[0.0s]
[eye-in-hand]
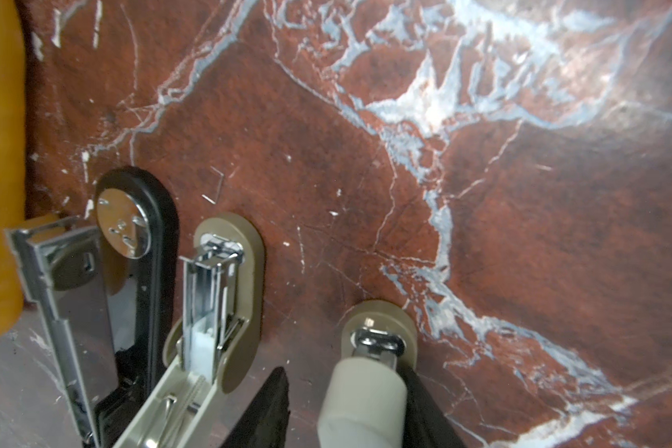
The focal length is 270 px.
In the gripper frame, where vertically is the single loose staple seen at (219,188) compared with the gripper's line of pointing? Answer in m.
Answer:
Up by 0.054 m
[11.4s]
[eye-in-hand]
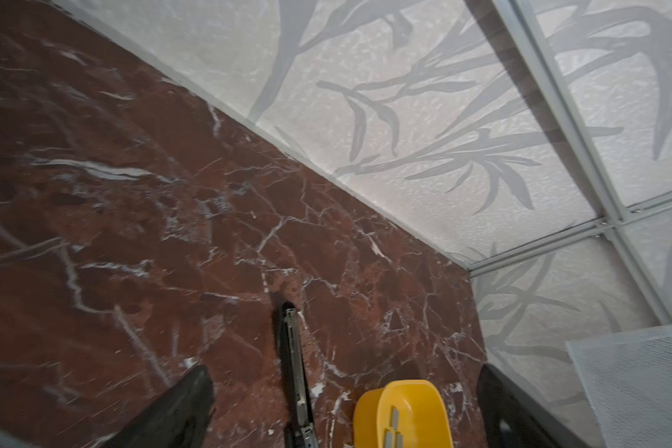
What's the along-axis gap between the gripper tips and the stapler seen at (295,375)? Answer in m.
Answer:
0.165 m
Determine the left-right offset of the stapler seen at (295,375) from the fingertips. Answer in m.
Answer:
Left by 0.058 m
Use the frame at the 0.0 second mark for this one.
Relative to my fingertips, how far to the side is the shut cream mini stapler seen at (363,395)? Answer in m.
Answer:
Right by 0.006 m
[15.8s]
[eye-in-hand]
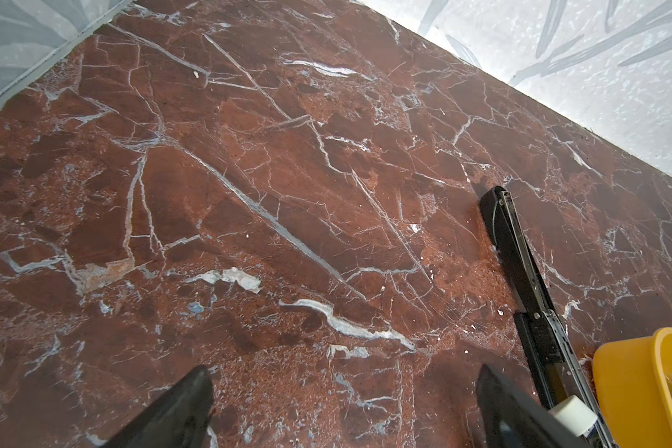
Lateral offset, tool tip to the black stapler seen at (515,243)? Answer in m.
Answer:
Right by 0.194 m
